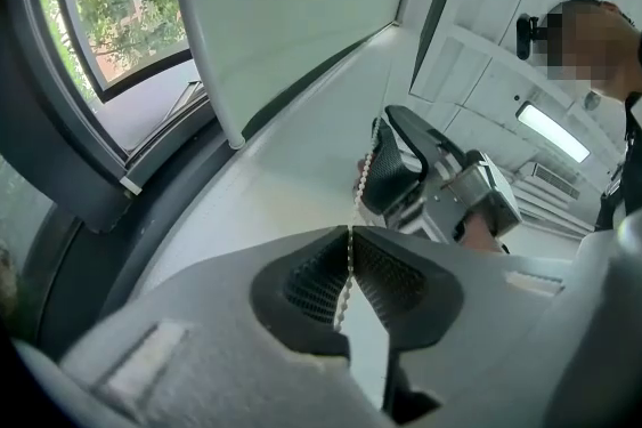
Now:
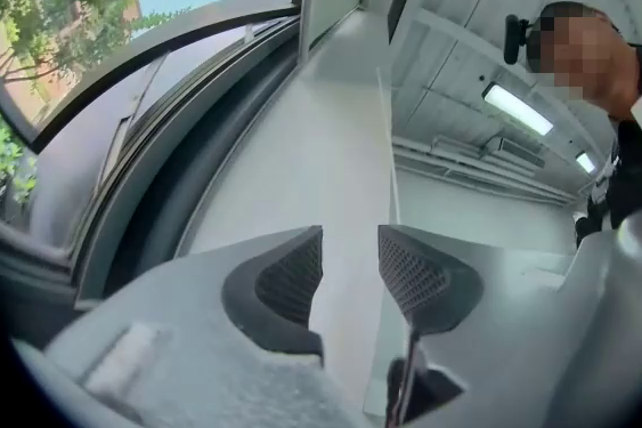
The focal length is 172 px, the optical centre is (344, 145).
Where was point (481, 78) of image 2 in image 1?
[516, 97]
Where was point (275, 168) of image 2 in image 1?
[301, 133]
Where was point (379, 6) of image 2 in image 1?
[413, 22]
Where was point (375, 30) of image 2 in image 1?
[406, 44]
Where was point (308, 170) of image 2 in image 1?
[326, 138]
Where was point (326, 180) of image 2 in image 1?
[338, 146]
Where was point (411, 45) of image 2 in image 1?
[445, 61]
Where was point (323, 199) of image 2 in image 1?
[333, 158]
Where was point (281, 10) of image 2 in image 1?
hidden
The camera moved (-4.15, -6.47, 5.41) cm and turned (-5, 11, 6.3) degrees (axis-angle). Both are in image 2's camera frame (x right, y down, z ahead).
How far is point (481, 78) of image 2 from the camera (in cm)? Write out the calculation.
Match in image 1: (516, 97)
Lens distortion: too large to triangulate
Depth ≈ 137.5 cm
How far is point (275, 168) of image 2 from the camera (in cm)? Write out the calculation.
Match in image 1: (301, 133)
Lens distortion: small
Corrected for the turn = (301, 133) rotated by (5, -11, -6.3) degrees = (261, 123)
Disparity in y = 123 − 168 = -45 px
Pixels from centre = 123 − 145 = -22 px
Depth = (focal length × move down − pixels from centre × move ahead) / disparity = (172 × (-6.47) − (-22) × 5.41) / (-45) = (-1112.84 − (-119.02)) / (-45) = -993.82 / (-45) = 22.1 cm
